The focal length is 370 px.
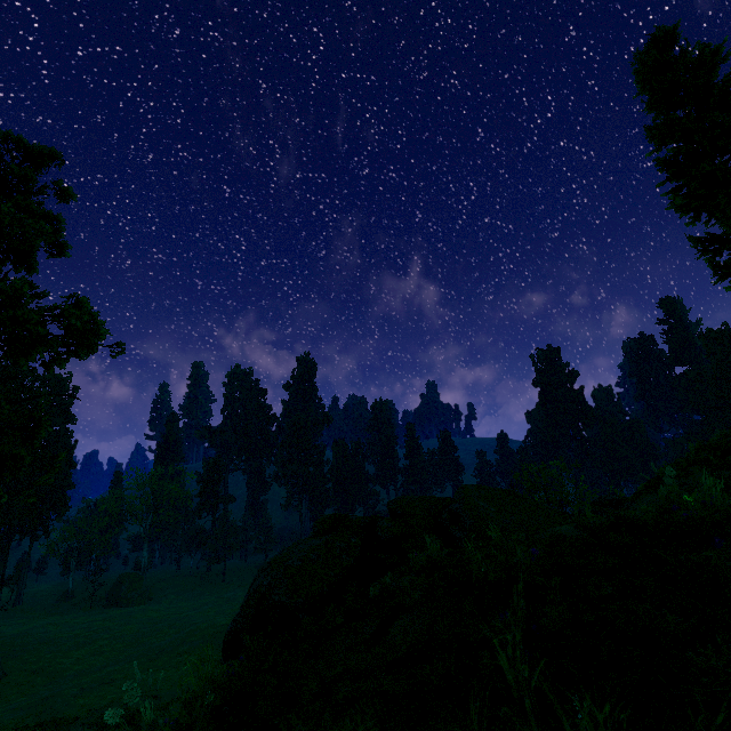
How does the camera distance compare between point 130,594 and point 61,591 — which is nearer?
point 130,594

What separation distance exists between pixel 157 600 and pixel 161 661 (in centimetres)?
3871

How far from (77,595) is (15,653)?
33.8m

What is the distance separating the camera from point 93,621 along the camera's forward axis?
52.7 metres

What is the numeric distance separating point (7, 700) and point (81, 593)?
162ft

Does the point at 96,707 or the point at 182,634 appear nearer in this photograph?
the point at 96,707

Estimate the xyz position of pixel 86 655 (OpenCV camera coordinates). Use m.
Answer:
(-29.99, 31.09, 39.25)

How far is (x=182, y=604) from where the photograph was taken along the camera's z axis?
207 feet

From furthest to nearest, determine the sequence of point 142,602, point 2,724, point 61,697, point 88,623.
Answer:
point 142,602, point 88,623, point 61,697, point 2,724

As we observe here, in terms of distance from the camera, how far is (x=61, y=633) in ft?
156

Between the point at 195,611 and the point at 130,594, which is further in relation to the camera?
the point at 130,594

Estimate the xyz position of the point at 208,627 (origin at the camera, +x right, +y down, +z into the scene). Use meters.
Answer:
(-17.72, 29.58, 41.25)

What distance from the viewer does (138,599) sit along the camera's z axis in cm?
6475

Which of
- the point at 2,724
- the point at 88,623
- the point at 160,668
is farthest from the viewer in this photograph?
the point at 88,623

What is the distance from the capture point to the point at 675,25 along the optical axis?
15.5 meters

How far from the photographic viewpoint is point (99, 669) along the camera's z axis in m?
34.7

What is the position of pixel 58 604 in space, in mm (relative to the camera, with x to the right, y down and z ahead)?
(-53910, 42064, 64250)

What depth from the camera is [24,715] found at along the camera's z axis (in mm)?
25438

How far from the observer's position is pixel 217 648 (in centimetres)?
3609

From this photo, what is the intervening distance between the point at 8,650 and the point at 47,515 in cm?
3578

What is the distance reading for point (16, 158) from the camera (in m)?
21.0

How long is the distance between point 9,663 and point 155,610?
22.6 meters

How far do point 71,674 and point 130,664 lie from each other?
5158mm
